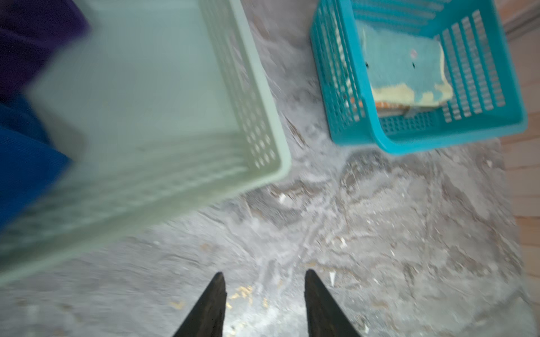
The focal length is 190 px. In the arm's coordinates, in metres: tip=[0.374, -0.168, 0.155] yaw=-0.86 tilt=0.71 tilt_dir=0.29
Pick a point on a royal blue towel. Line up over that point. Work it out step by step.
Royal blue towel: at (40, 170)
Spot straight below the gripper: (222, 239)
Error right in the image ≈ -0.156 m
Error up in the image ≈ 0.064 m
Image right, in the arm's axes = (cos(yaw), sin(yaw)) = (cos(-0.86), sin(-0.86)) = (0.652, -0.758)
Image up, in the arm's axes = (-sin(yaw), cos(yaw)) = (0.758, 0.652)
Move = error right × image right + error up × image up = -0.156 × (0.652, -0.758) + 0.064 × (0.758, 0.652) = (-0.053, 0.160) m
Goal = tip + move = (0.374, -0.168) + (-0.053, 0.160) = (0.321, -0.008) m
Length of the move = √((-0.053)² + 0.160²) = 0.169 m
Lined up before moving (within 0.02 m)? 0.169 ≥ 0.02, so no
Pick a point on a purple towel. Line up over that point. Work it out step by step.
Purple towel: at (40, 25)
Spot straight below the gripper: (222, 239)
Error right in the image ≈ -0.186 m
Error up in the image ≈ 0.202 m
Image right, in the arm's axes = (cos(yaw), sin(yaw)) = (cos(-0.86), sin(-0.86)) = (0.652, -0.758)
Image up, in the arm's axes = (-sin(yaw), cos(yaw)) = (0.758, 0.652)
Move = error right × image right + error up × image up = -0.186 × (0.652, -0.758) + 0.202 × (0.758, 0.652) = (0.032, 0.273) m
Goal = tip + move = (0.374, -0.168) + (0.032, 0.273) = (0.406, 0.105) m
Length of the move = √(0.032² + 0.273²) = 0.275 m
Lined up before moving (within 0.02 m)? 0.275 ≥ 0.02, so no
